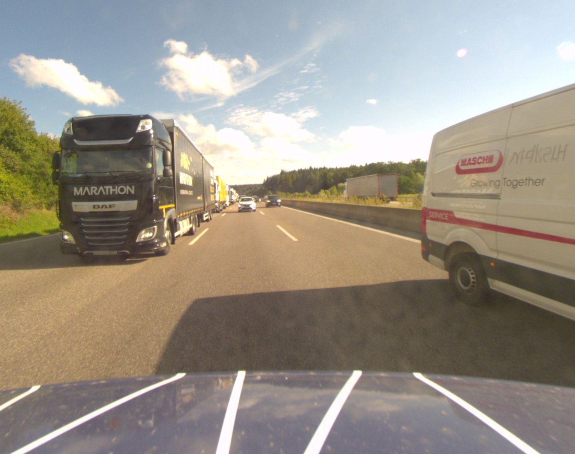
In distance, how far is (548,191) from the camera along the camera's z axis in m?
3.86

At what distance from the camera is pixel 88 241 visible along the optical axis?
7.58 m

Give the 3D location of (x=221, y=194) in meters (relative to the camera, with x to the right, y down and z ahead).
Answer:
(-7.46, -3.60, 36.62)

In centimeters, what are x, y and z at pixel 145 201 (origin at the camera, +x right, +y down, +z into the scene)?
(-340, -59, 770)

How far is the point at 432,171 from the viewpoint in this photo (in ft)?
18.7

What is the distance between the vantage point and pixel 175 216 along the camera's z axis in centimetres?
999

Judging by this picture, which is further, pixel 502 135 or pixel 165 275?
pixel 165 275

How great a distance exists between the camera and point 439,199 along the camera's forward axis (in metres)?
5.45

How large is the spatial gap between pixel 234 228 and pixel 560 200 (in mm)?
15107

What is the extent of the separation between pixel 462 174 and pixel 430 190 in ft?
2.42

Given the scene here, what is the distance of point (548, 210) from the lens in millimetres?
3776

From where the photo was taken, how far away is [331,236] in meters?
13.6

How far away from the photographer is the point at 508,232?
4.17 metres

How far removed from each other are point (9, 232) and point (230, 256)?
16.5 meters

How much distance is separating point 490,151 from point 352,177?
181ft

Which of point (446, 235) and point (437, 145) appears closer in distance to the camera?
point (446, 235)

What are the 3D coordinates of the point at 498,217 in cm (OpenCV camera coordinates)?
(236, -12, 430)

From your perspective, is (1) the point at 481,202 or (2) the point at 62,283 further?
(2) the point at 62,283

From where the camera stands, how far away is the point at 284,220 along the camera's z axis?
22.2 m

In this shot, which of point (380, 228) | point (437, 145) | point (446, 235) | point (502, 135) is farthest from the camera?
point (380, 228)

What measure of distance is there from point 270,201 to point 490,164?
42450mm

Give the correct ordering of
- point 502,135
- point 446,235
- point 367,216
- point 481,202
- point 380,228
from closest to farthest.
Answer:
point 502,135
point 481,202
point 446,235
point 380,228
point 367,216

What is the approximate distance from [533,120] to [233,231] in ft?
44.4
